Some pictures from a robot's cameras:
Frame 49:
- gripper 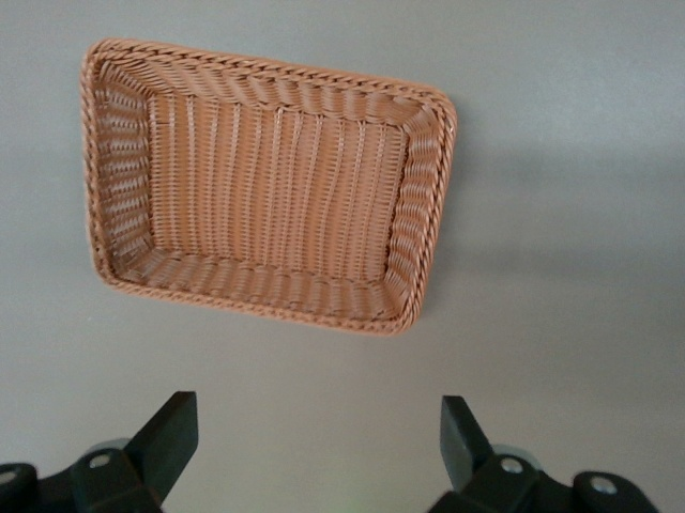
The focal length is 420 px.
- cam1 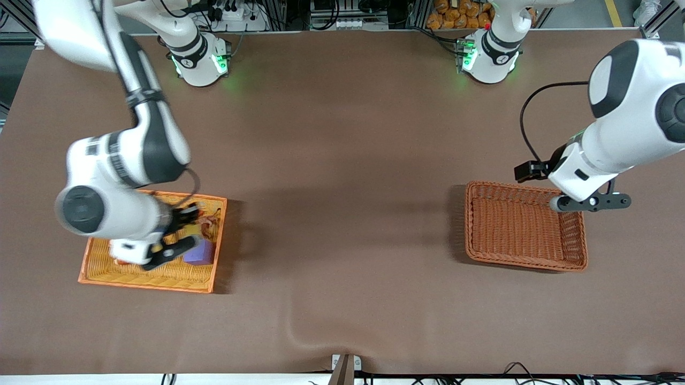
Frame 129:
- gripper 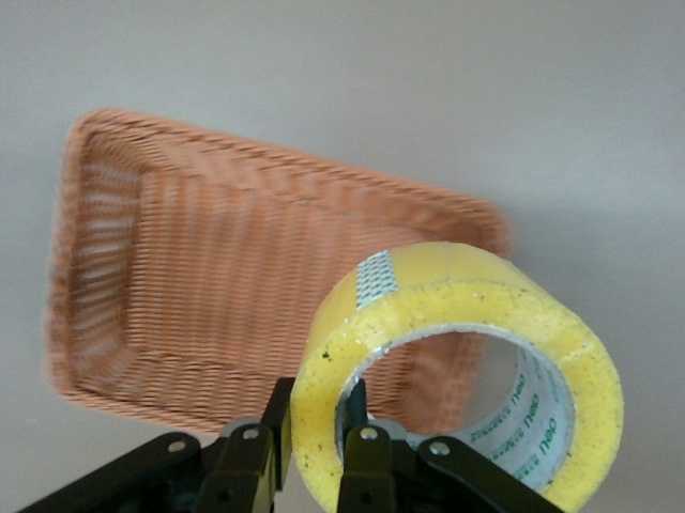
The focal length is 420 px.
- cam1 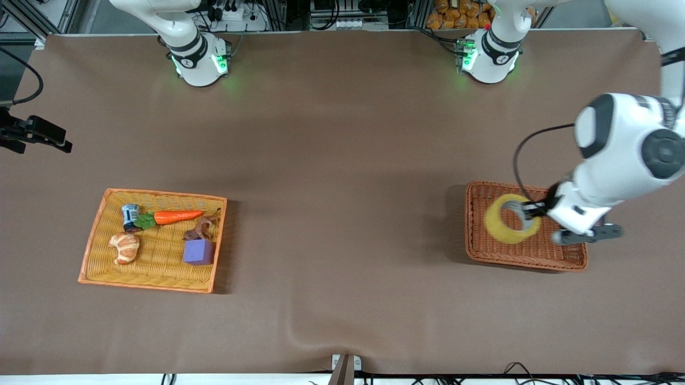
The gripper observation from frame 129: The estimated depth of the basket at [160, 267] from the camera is 38.0 cm.
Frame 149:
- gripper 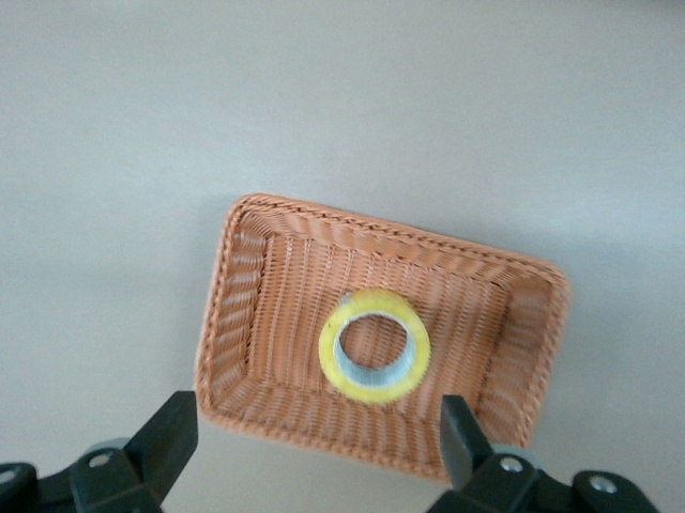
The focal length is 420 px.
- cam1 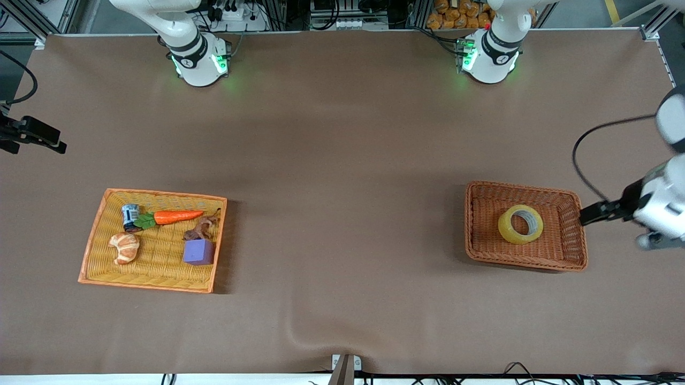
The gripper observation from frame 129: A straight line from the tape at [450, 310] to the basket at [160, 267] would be 32.7 cm long.
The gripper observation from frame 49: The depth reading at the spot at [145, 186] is 45.3 cm.
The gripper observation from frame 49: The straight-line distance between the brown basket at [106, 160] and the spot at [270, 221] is 17.1 cm.
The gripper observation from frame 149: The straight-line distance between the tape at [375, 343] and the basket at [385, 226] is 14.6 cm.
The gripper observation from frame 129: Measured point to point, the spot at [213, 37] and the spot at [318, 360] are 32.7 cm apart.
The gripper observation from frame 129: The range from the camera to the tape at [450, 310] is 12.2 cm.
